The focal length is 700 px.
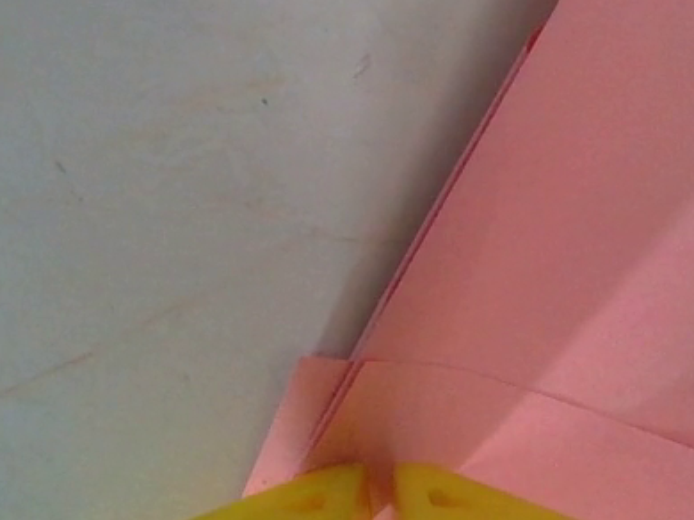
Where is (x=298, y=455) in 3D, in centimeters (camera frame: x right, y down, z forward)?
(-0.6, 2.4, 8.9)

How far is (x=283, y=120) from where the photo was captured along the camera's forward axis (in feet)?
0.240

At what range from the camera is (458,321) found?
0.087 meters

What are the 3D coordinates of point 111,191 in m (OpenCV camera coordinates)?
(-0.023, -0.007, 0.069)

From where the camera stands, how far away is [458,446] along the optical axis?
3.68 inches

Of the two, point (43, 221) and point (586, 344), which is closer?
point (43, 221)

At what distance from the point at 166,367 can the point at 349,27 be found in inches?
1.65

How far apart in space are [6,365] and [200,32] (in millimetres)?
39

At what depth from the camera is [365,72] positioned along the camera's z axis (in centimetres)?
7.4

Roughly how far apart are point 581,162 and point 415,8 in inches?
1.10

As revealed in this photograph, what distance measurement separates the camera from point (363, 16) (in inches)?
2.84

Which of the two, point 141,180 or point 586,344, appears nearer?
point 141,180

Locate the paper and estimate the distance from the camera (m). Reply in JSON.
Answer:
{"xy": [680, 205], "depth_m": 0.090}

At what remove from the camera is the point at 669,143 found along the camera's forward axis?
86 millimetres

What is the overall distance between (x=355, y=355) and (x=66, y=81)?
0.146 feet

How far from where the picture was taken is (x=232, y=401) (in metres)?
0.083

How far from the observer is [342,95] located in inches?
2.92
